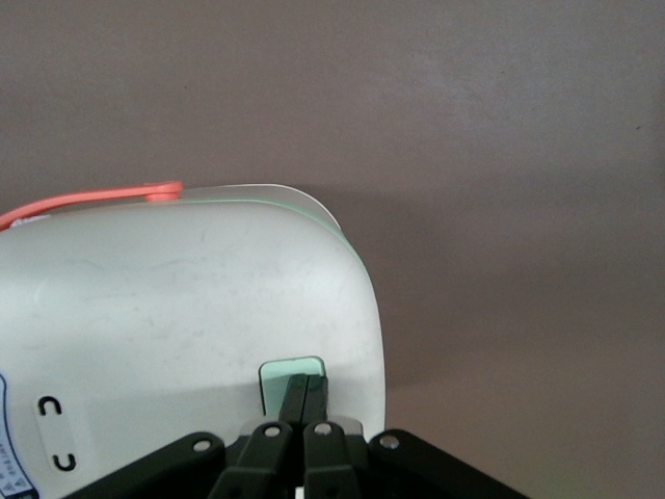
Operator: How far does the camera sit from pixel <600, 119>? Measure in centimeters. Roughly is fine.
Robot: 32
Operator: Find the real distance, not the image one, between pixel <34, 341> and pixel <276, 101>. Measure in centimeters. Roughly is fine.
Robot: 22
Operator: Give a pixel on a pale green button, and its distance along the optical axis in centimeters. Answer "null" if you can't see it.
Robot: <274, 381>, 16cm
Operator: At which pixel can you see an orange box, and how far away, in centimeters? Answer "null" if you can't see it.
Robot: null
